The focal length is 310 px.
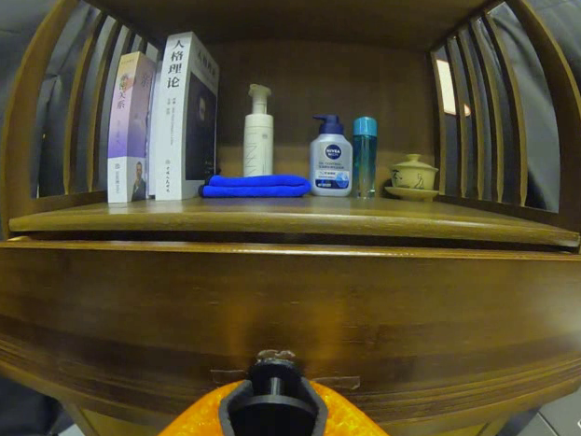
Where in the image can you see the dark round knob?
(275, 400)

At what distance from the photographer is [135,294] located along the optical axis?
13.2 cm

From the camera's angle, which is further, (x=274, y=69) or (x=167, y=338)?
(x=274, y=69)

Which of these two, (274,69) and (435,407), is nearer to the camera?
(435,407)

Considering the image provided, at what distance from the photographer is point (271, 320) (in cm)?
13.1

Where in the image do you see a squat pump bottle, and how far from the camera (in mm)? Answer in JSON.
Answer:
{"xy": [331, 160], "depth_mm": 419}

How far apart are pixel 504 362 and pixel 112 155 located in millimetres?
438

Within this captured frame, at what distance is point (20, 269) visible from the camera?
5.27 inches

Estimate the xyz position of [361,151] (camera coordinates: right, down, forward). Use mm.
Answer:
(103, -114, 432)

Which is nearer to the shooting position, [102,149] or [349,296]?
[349,296]

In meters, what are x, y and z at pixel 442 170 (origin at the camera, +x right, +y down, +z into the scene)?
(0.267, -0.106, 0.492)

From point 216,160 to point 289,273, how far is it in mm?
441

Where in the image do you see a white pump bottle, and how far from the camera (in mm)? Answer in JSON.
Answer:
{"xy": [257, 134], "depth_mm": 419}

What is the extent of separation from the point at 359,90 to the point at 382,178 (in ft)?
0.644

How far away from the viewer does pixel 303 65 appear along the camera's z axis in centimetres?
50.9

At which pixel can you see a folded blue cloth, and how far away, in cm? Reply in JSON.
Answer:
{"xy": [255, 182], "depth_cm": 37.5}

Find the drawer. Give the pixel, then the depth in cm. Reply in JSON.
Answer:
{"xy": [289, 310], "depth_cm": 13.0}

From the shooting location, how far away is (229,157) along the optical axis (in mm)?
525

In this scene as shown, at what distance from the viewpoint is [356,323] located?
131 mm

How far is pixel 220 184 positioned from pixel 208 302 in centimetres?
26.0

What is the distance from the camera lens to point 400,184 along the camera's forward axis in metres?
0.447

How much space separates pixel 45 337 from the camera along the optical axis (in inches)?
5.45

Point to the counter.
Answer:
(295,219)
